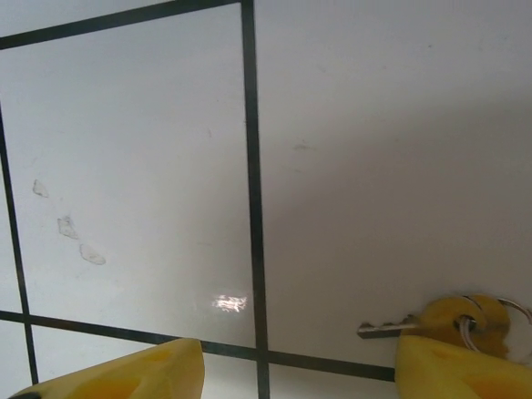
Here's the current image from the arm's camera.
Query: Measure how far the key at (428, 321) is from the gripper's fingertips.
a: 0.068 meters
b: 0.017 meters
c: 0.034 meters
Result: c
